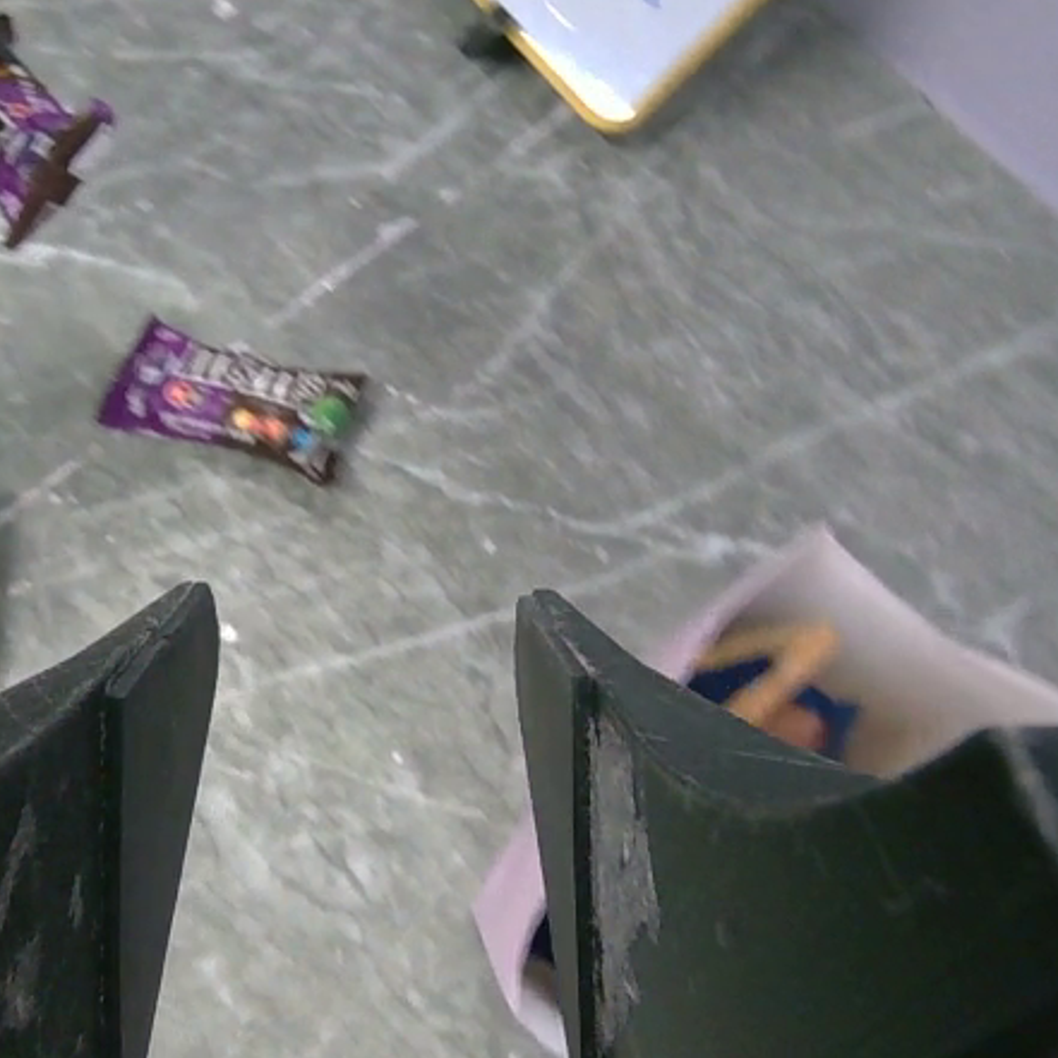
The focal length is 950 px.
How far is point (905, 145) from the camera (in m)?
0.517
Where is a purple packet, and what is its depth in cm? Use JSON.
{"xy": [178, 389], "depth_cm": 46.0}
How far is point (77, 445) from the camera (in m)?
0.474
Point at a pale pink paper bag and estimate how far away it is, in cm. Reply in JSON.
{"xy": [924, 689], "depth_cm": 27.7}
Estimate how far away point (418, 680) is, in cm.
44.1
